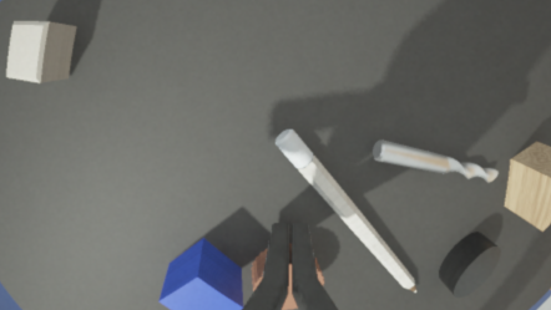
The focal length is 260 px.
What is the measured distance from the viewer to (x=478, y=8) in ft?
0.310

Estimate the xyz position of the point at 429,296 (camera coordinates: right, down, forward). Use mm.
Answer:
(119, 114, 162)

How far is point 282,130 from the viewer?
10.4cm

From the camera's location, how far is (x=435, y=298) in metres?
0.165

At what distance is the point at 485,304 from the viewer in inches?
7.83

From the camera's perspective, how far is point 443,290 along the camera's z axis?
163 mm

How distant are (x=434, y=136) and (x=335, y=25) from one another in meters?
0.073

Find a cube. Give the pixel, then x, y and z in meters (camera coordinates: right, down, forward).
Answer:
(203, 285), at (-0.029, 0.052, 0.093)

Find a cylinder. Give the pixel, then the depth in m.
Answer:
[469, 264], 0.127 m

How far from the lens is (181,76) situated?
3.63 inches

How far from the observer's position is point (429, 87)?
106mm

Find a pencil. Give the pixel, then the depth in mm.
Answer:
(342, 203), 110 mm

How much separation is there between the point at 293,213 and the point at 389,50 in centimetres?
8.4

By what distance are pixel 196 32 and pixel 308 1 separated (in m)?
0.044

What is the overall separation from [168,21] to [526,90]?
0.689 ft

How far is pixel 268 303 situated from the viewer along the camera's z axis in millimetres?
75

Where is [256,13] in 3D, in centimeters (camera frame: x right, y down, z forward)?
(-0.8, -5.3, 8.8)
